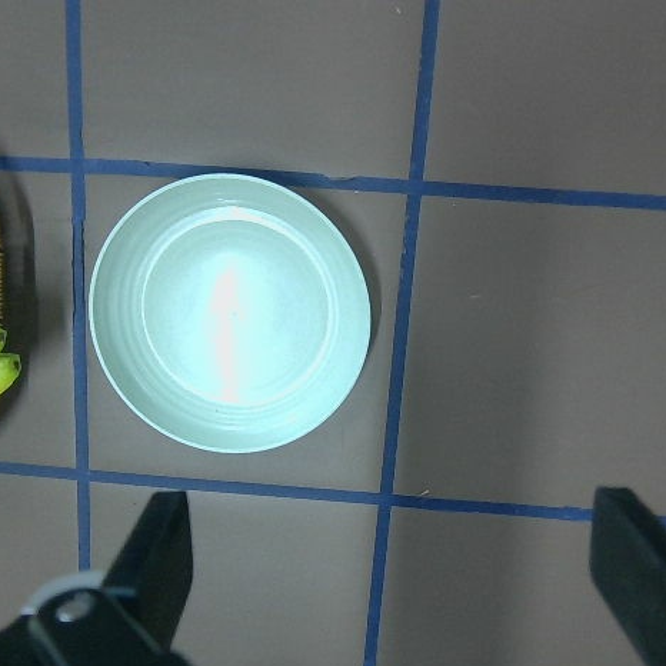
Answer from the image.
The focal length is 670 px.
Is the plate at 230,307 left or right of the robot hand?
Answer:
I'm going with left.
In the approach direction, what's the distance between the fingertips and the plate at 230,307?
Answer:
329 mm from the fingertips.
